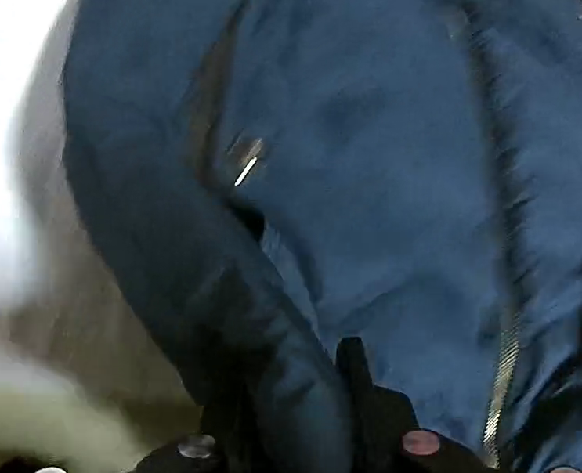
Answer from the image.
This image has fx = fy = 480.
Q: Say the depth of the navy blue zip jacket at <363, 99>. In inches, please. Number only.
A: 8.6
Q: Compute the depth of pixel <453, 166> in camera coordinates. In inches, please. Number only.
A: 9.0
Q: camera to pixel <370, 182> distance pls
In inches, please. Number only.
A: 8.1
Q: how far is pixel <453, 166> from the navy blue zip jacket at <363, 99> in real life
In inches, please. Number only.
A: 2.2
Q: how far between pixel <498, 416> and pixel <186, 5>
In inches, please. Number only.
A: 9.7
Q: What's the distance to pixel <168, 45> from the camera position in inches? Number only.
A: 7.2
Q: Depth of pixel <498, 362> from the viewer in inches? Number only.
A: 8.6
